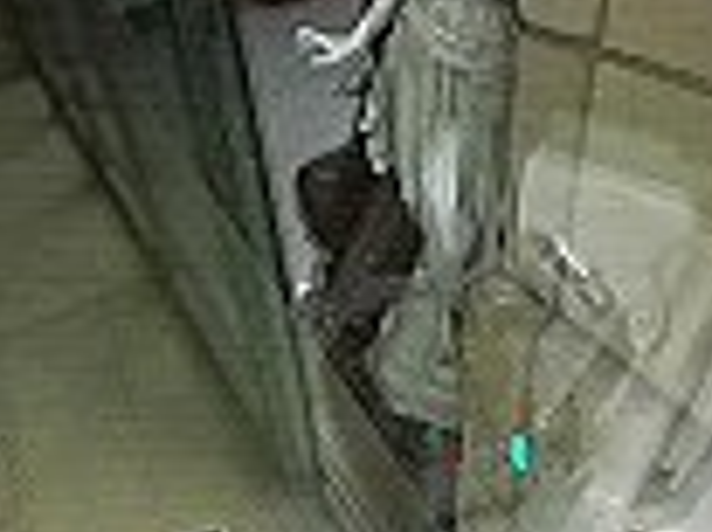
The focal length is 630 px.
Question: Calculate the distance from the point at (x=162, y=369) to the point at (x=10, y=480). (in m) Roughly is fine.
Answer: ~0.5 metres

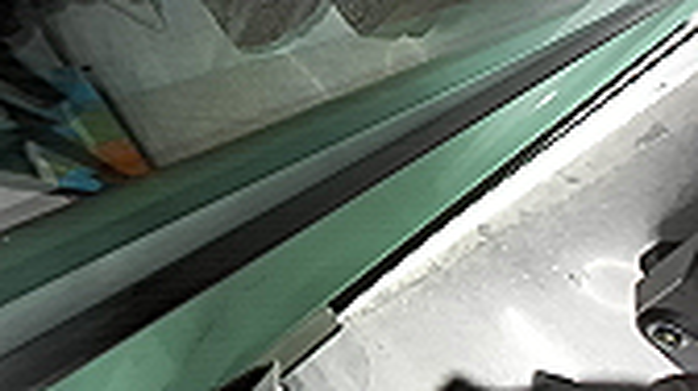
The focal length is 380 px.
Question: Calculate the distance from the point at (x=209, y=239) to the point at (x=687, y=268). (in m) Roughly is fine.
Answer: ~0.8 metres

